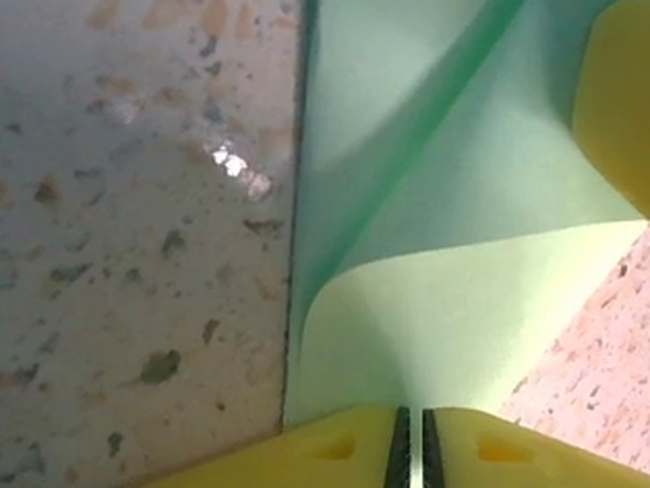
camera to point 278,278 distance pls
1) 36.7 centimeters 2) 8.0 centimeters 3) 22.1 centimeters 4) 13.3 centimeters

2

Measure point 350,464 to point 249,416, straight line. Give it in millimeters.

14 millimeters

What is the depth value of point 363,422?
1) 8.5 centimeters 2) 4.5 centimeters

1

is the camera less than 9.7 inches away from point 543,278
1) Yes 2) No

1

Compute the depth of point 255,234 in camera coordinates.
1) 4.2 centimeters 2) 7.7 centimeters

2

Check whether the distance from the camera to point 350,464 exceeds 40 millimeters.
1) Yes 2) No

1

